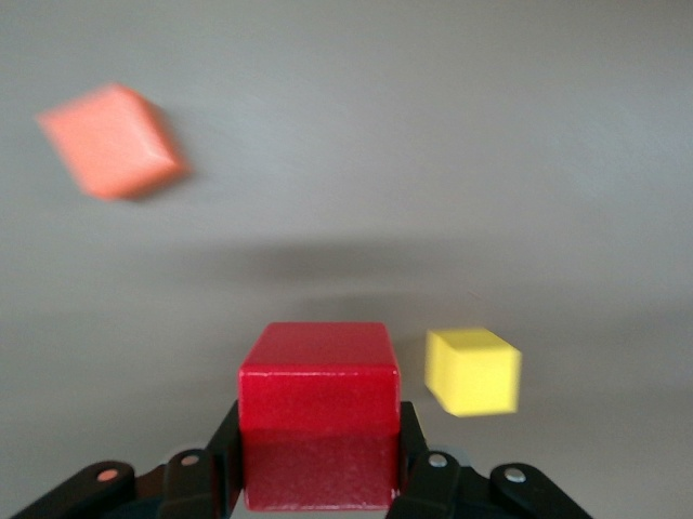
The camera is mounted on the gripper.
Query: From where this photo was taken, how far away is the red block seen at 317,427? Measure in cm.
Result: 13.1 centimeters
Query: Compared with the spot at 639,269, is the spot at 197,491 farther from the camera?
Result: No
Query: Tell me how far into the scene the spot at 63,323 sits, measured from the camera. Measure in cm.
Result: 28.8 centimeters
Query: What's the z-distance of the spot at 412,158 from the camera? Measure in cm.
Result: 30.9 centimeters
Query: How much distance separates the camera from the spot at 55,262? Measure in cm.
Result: 28.1 centimeters
